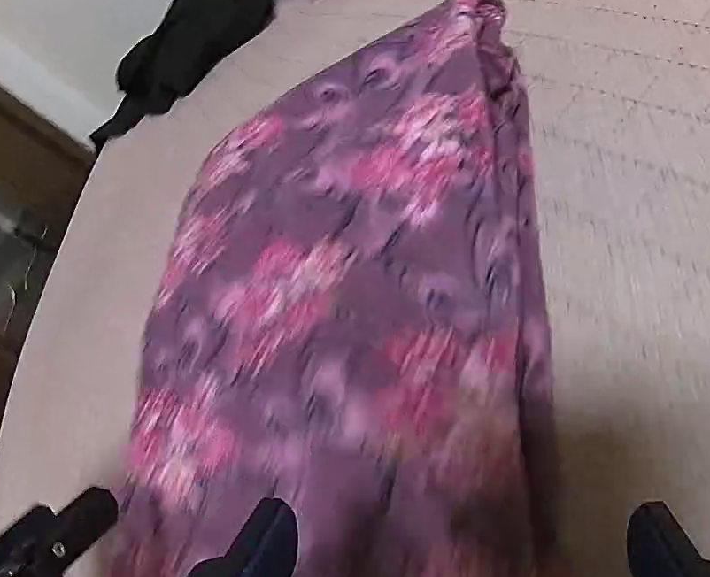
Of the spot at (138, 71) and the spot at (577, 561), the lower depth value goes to the spot at (577, 561).
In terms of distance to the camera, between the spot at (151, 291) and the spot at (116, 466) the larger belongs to the spot at (151, 291).
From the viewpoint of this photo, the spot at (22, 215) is 112.3 centimetres away.
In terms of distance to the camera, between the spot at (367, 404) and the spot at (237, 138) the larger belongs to the spot at (237, 138).
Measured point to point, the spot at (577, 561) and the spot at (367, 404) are 8.0 centimetres apart.
